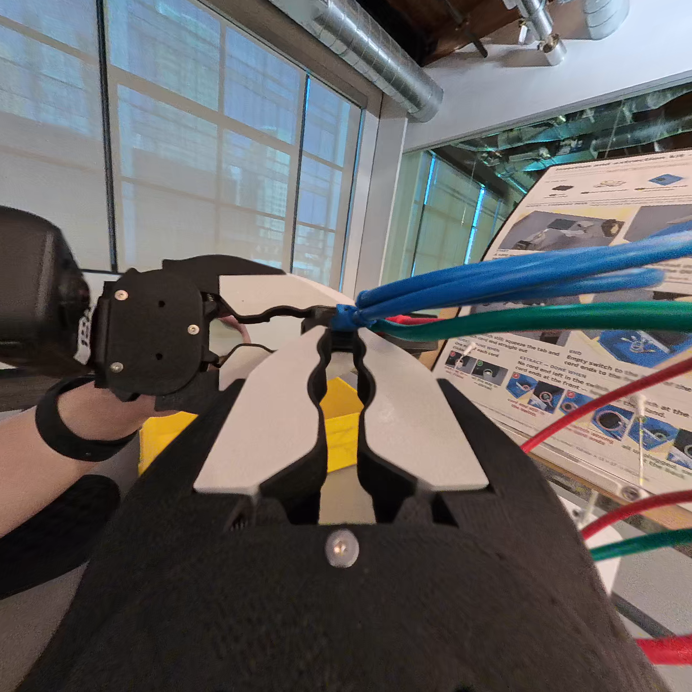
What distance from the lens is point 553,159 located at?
11.815 ft

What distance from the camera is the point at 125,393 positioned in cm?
15.6

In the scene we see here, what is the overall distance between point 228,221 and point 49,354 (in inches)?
118.05

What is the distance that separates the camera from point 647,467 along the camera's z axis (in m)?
0.264

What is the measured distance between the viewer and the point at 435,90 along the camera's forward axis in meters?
2.776

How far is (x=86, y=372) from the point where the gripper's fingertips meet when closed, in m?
0.144

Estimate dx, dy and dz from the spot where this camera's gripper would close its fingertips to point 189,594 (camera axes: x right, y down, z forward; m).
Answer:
(-0.023, 0.045, -0.100)

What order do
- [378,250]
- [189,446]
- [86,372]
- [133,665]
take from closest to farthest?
[133,665] → [189,446] → [86,372] → [378,250]

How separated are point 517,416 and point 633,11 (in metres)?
3.148

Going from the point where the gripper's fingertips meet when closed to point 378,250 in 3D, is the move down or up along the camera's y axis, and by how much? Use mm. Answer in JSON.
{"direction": "up", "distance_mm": 1124}

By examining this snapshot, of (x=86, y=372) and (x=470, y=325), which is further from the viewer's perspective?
(x=86, y=372)

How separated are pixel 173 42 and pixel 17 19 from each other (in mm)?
844

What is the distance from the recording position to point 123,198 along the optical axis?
7.147 feet

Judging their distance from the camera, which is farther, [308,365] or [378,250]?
[378,250]

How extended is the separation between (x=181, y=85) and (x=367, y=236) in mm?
2134

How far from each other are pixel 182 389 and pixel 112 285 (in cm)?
7.1

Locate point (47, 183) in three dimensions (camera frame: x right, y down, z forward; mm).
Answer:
(-1976, -1075, 1918)

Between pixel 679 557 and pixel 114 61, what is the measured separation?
132.74 inches

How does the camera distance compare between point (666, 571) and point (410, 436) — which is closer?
point (410, 436)

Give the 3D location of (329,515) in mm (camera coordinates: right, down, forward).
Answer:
(-20, 211, 361)

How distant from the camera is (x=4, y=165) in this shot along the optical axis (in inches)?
70.42

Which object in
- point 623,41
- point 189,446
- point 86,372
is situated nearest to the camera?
point 189,446

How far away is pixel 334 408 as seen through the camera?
522 mm

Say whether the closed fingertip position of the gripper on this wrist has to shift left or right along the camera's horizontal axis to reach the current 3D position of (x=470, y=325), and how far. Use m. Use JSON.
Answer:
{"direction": "right", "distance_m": 0.037}

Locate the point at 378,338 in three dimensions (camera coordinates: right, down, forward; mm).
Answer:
(13, -3, 117)

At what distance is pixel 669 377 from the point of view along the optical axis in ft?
0.776

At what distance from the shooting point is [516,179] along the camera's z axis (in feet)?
14.356
